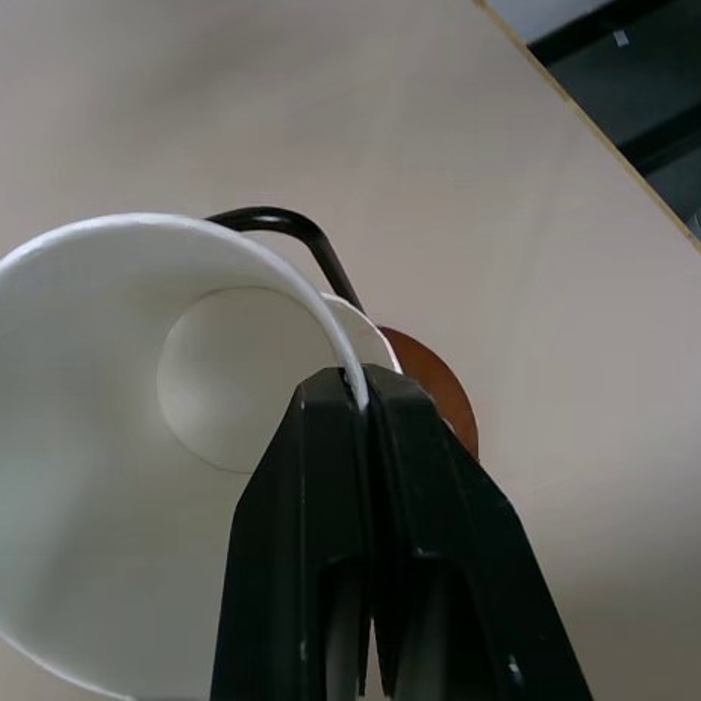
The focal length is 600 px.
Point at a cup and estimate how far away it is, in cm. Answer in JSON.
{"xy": [111, 379], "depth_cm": 14.4}
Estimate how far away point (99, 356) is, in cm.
13.4
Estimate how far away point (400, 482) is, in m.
0.065
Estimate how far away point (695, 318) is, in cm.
23.2
